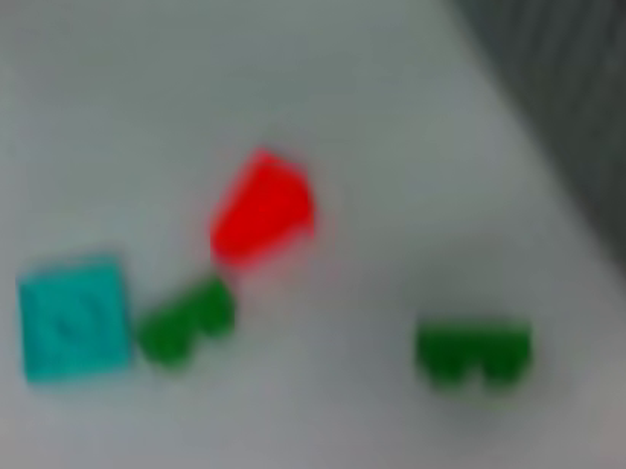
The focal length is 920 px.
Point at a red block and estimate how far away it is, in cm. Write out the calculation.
Pixel: (268, 207)
Opposite edges: (239, 267), (296, 168)
Span in pixels = √((296 - 239)² + (267 - 168)²) = 114 px
Actual span ≈ 3.6 cm
Distance = focal length · actual span / span in pixels = 920 · 3.6 / 114 = 29.1 cm
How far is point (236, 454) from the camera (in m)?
0.270
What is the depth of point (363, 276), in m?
0.287
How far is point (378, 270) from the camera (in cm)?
28.7
